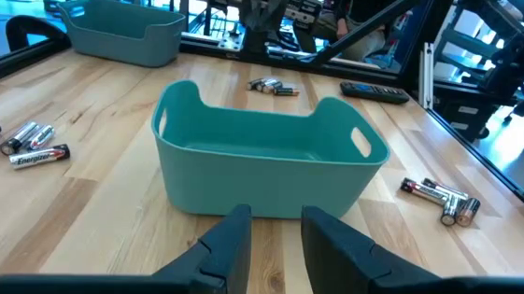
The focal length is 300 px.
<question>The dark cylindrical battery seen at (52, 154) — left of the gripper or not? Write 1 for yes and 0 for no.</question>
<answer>1</answer>
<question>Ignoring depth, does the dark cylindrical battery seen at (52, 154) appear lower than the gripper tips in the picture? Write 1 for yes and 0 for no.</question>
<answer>0</answer>
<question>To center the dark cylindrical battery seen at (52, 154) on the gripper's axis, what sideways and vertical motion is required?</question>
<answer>left by 20.4 centimeters, down by 3.1 centimeters</answer>
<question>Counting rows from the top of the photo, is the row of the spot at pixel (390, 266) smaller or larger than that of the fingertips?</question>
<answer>larger</answer>
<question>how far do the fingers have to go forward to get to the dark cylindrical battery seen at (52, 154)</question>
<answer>about 18.3 centimeters</answer>
